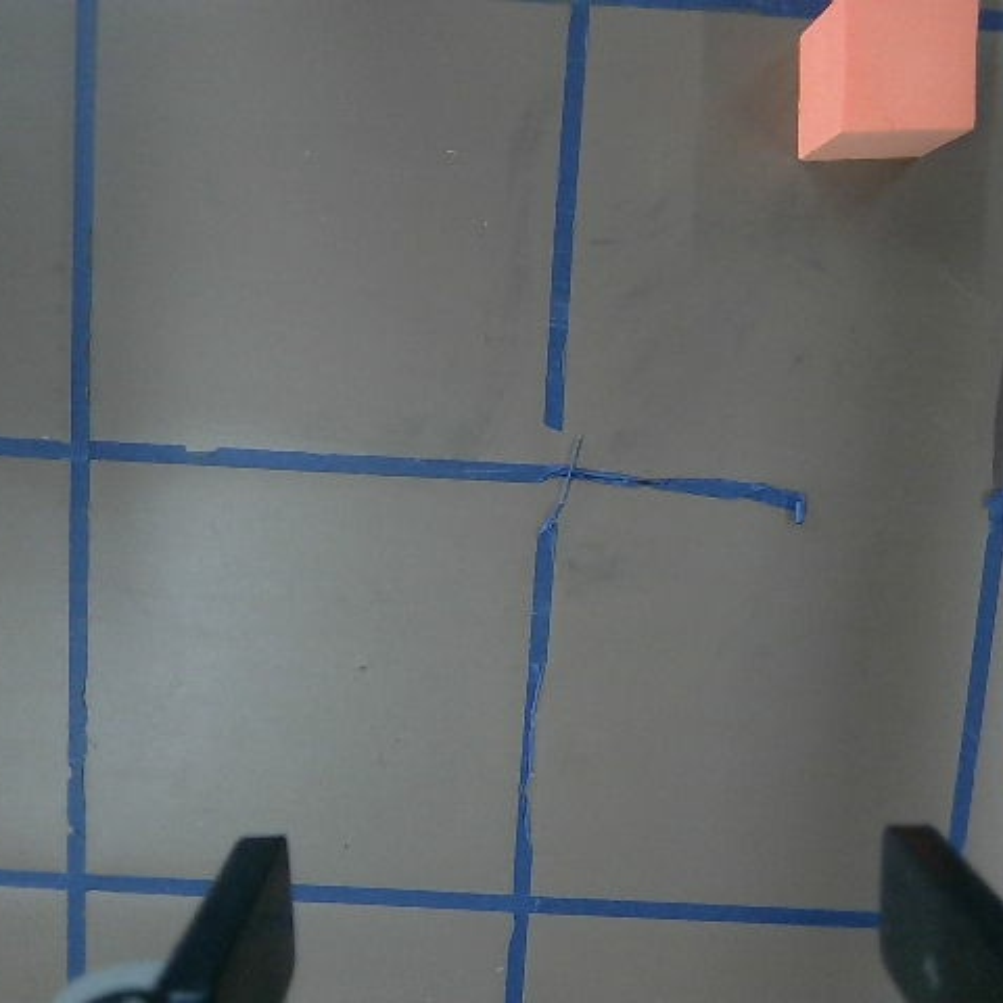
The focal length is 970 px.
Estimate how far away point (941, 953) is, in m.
0.125
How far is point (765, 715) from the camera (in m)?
0.522
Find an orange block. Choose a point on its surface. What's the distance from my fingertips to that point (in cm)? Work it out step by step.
Where the fingertips would meet: pixel (580, 854), depth ≈ 16.0 cm
Orange block: pixel (891, 80), depth ≈ 42.6 cm
Forward = object depth - fingertip depth = 42.6 - 16.0 = 26.6 cm
Right of the fingertips ≈ 15.7 cm
Down from the fingertips ≈ -24.5 cm
Total distance = √(forward² + right² + down²) = √(26.6² + 15.7² + (-24.5)²) = 39.4 cm
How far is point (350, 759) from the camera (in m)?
0.523
